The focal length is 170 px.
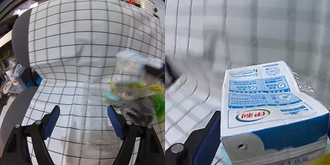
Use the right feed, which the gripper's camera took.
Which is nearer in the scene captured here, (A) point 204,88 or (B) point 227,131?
(B) point 227,131

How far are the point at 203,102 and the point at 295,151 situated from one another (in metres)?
0.310

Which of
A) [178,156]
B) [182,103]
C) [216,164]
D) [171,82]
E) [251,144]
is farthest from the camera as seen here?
[171,82]

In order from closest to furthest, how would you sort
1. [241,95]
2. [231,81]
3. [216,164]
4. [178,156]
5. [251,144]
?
[178,156]
[251,144]
[241,95]
[231,81]
[216,164]

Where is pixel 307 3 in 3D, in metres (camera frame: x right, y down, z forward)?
(0.065, -0.087, 0.170)

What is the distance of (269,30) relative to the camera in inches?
8.24

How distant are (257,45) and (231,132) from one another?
0.519 feet

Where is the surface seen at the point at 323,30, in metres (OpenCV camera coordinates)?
(0.085, -0.059, 0.177)

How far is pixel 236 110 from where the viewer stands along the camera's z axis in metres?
0.112

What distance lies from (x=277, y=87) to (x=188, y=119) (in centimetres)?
26.5

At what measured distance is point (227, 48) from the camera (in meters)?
0.257

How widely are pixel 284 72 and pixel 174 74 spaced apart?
404mm

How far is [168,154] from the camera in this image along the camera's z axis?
0.241 feet

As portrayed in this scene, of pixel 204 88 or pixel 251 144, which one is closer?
pixel 251 144

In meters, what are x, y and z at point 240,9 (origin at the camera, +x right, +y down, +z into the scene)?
(-0.011, -0.094, 0.214)

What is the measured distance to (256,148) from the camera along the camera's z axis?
0.312ft

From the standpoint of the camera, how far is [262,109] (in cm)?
10.7

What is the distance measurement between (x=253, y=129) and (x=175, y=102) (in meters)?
0.350

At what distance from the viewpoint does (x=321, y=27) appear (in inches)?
6.94

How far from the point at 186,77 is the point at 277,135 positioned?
38.3 cm

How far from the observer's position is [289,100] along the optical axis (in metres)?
0.113

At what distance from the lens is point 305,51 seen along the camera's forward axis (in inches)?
7.98

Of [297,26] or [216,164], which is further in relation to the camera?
[216,164]
